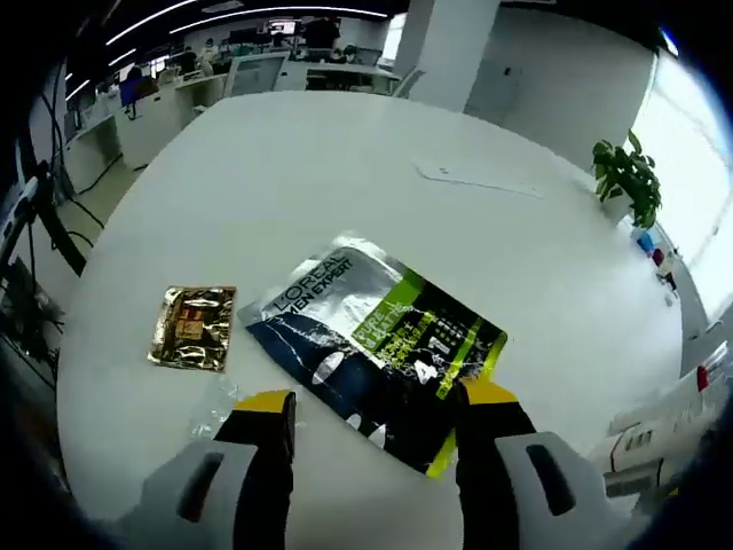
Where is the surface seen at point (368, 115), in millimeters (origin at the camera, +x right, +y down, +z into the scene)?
(-7, -366, 471)

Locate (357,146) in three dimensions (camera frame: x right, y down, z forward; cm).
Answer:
(-2.1, -20.0, 34.0)

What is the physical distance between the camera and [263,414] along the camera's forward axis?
7.9 cm

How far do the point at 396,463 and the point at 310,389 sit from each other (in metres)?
0.067

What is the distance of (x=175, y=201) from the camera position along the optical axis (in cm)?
20.8

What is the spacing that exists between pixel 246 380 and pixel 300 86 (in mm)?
2173

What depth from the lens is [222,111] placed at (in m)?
0.432

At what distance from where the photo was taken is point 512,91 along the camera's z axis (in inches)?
76.95

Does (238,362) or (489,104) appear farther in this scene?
(489,104)

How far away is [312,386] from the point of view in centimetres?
12.3

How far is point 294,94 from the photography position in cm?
56.7

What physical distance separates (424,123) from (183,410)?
665 millimetres

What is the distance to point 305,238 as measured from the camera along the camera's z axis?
0.201 metres

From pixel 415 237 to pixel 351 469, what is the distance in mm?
195

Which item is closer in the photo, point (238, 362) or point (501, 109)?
point (238, 362)

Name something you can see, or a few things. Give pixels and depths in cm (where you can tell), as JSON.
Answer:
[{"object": "flat white strip", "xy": [478, 178], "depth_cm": 34.8}, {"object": "potted plant", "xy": [624, 178]}, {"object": "small gold sachet", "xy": [191, 327], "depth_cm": 13.2}, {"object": "round white bench", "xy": [286, 182], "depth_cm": 24.9}, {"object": "dark sachet", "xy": [378, 346]}, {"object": "clear packet", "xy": [217, 403]}]

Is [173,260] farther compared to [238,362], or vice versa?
[173,260]

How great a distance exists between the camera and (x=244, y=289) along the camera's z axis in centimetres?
16.1
